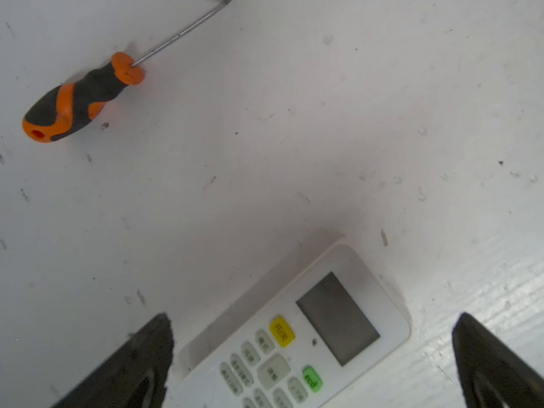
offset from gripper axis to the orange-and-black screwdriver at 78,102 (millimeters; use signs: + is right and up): [-139, 39]
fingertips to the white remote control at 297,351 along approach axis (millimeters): 30
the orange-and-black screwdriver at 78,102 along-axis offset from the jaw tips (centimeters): 11
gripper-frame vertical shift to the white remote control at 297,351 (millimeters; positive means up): -59
